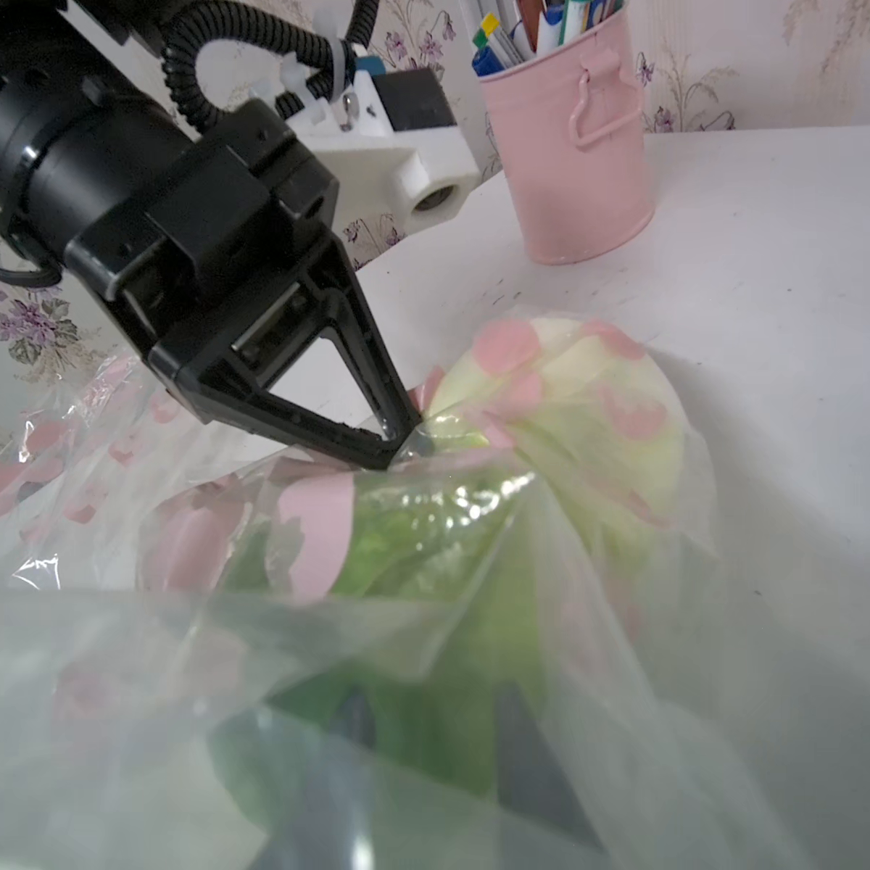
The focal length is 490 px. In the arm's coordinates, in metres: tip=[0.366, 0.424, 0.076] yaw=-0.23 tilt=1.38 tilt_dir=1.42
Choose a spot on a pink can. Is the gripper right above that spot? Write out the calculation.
Pink can: at (564, 104)
Where the gripper would land: (523, 817)
Gap right in the image ≈ 0.095 m
Gap up in the image ≈ 0.289 m
Image right, in the arm's axes = (cos(yaw), sin(yaw)) = (cos(-0.23), sin(-0.23)) = (0.974, -0.228)
Image up, in the arm's axes = (-sin(yaw), cos(yaw)) = (0.228, 0.974)
Move = gap right × image right + gap up × image up = 0.095 × (0.974, -0.228) + 0.289 × (0.228, 0.974) = (0.158, 0.260) m
New position = tip + move = (0.366, 0.424) + (0.158, 0.260) = (0.524, 0.684) m
Length of the move = √(0.158² + 0.260²) = 0.304 m
Lined up (within 0.02 m)? 0.304 ≥ 0.02, so no
